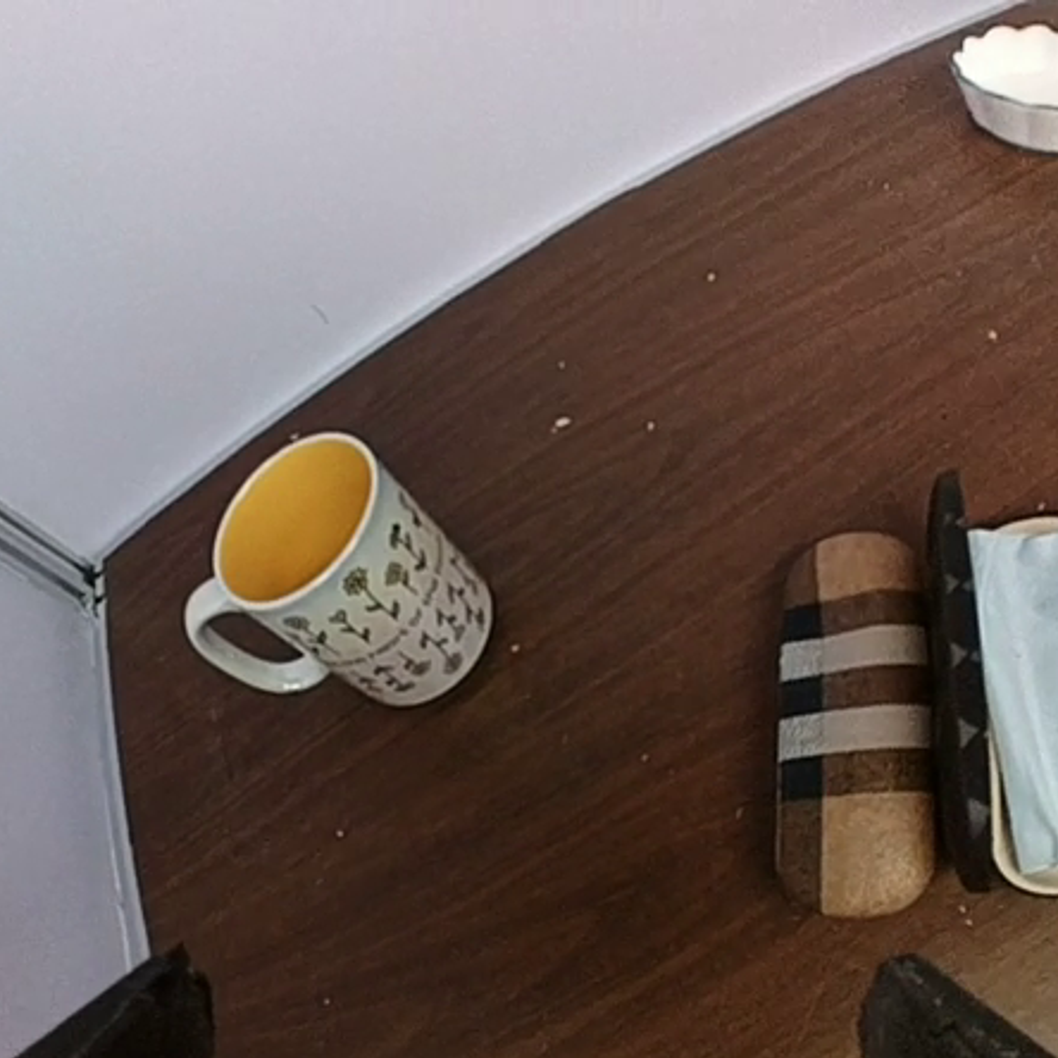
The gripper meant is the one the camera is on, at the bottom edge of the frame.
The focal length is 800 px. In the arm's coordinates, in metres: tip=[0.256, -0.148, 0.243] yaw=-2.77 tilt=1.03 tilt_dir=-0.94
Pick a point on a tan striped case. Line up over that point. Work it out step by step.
Tan striped case: pixel (854, 677)
Going straight down, the gripper lands at: (763, 1021)
Offset right in the image ≈ 0.052 m
Offset up in the image ≈ 0.122 m
Image right, in the arm's axes = (cos(yaw), sin(yaw)) = (cos(-2.77), sin(-2.77)) = (-0.932, -0.363)
Image up, in the arm's axes = (-sin(yaw), cos(yaw)) = (0.363, -0.932)
Move = offset right * image right + offset up * image up = 0.052 * (-0.932, -0.363) + 0.122 * (0.363, -0.932) = (-0.004, -0.133) m
Goal = tip + move = (0.256, -0.148) + (-0.004, -0.133) = (0.252, -0.281) m
Distance to move = sqrt((-0.004)^2 + (-0.133)^2) = 0.133 m
Lined up before the move (within 0.02 m)? 0.133 >= 0.02, so no
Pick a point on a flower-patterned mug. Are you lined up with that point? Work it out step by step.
Flower-patterned mug: pixel (399, 589)
Going straight down, the gripper lands at: (763, 1021)
Offset right in the image ≈ -0.123 m
Offset up in the image ≈ 0.175 m
Image right, in the arm's axes = (cos(yaw), sin(yaw)) = (cos(-2.77), sin(-2.77)) = (-0.932, -0.363)
Image up, in the arm's axes = (-sin(yaw), cos(yaw)) = (0.363, -0.932)
Move = offset right * image right + offset up * image up = -0.123 * (-0.932, -0.363) + 0.175 * (0.363, -0.932) = (0.178, -0.118) m
Goal = tip + move = (0.256, -0.148) + (0.178, -0.118) = (0.434, -0.266) m
Distance to move = sqrt(0.178^2 + (-0.118)^2) = 0.214 m
Lined up (within 0.02 m)? 0.214 >= 0.02, so no
